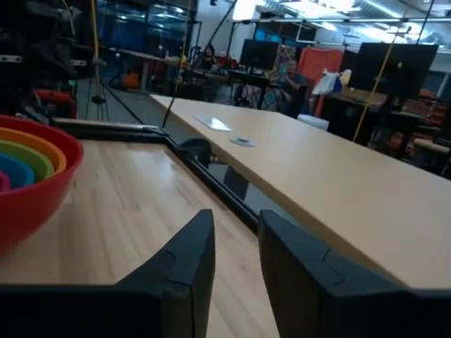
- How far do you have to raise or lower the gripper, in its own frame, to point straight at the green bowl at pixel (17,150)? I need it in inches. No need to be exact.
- down: 2 inches
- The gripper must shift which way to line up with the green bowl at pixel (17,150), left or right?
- left
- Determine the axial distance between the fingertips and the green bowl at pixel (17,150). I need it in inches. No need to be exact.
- 11 inches
